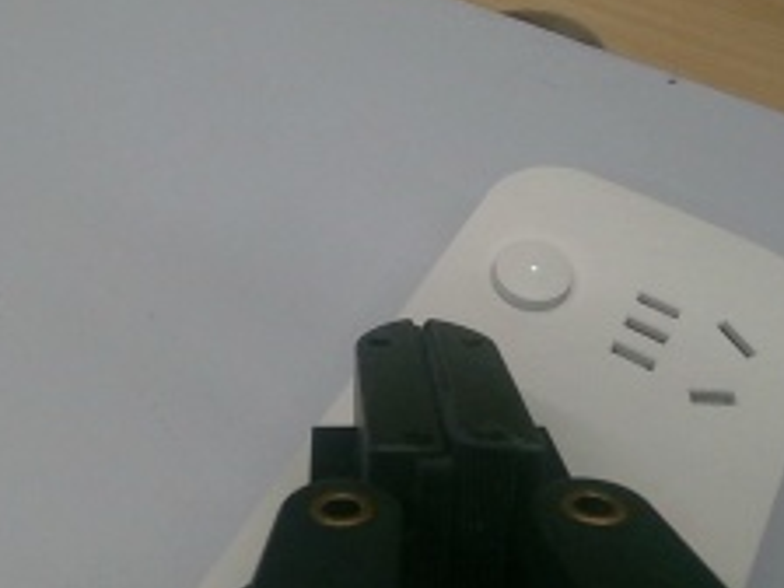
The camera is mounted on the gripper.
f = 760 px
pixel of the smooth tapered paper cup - Not in this picture.
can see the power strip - Yes.
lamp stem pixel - Lamp stem not found.
